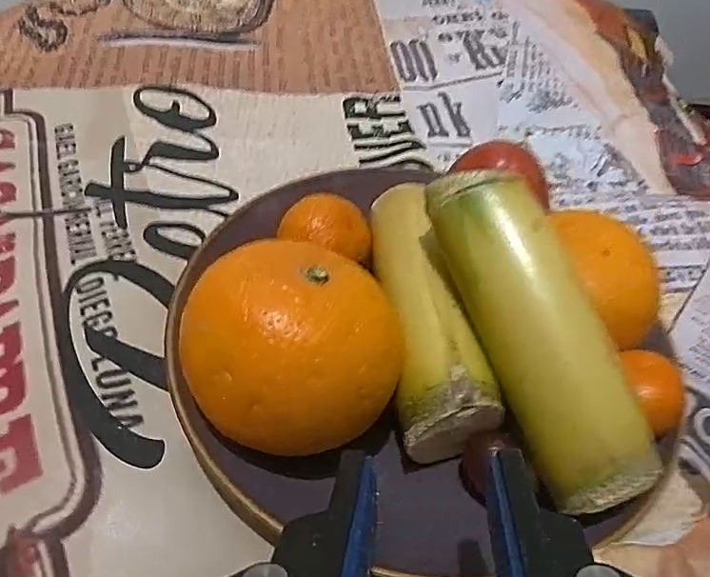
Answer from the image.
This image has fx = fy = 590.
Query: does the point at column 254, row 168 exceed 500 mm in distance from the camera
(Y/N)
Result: N.
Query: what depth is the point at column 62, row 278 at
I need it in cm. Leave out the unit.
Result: 23.1
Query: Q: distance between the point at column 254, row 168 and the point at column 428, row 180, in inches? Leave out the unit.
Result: 4.3
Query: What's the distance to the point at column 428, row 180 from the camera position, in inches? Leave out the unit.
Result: 10.6
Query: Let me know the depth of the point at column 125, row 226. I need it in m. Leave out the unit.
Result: 0.271
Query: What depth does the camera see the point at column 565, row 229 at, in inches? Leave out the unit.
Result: 8.0
